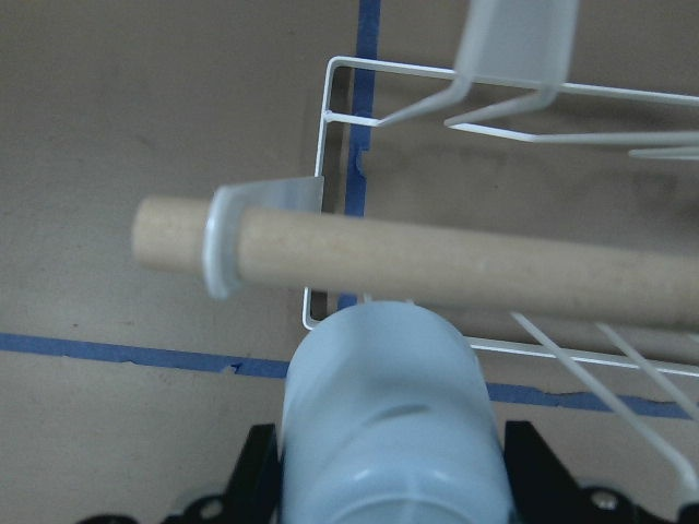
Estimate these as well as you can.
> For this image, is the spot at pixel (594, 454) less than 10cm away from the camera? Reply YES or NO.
NO
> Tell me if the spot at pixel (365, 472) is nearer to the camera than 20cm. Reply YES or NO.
YES
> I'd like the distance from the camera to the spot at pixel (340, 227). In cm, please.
8.5
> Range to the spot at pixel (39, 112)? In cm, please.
25.9
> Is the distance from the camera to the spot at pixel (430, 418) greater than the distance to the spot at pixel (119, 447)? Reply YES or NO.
NO
